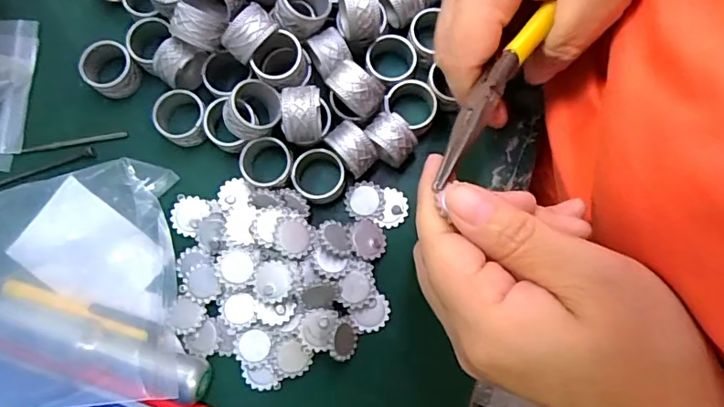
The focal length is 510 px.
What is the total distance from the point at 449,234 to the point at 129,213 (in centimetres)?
18.2

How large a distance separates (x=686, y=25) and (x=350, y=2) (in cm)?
15.1

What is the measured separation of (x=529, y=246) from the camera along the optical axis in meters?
0.164

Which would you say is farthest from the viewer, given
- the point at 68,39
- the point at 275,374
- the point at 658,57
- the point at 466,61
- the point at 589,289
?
the point at 68,39

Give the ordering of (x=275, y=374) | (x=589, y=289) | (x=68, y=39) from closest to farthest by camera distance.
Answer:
(x=589, y=289)
(x=275, y=374)
(x=68, y=39)

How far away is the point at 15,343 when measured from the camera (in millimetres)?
255

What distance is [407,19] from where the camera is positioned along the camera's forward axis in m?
0.279

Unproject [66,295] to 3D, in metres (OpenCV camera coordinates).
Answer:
(-0.157, 0.049, 0.270)

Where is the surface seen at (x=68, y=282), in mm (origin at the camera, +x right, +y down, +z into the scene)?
(-158, 42, 272)

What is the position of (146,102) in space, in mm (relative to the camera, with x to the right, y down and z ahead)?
(-122, -57, 289)

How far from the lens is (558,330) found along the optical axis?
15.1 cm

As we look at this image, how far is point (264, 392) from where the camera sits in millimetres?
259

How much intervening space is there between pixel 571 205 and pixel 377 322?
11.5 cm

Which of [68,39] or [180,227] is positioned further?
[68,39]

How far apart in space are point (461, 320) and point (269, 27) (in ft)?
0.569

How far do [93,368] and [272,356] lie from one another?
0.285ft

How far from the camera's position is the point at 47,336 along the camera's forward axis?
10.03 inches

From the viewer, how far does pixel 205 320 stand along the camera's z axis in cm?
26.3

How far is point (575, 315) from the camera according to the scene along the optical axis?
15.2cm

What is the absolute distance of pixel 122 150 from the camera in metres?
0.283

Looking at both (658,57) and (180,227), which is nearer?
(658,57)

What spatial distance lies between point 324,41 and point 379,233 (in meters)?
0.105

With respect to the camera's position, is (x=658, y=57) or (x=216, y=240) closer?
(x=658, y=57)
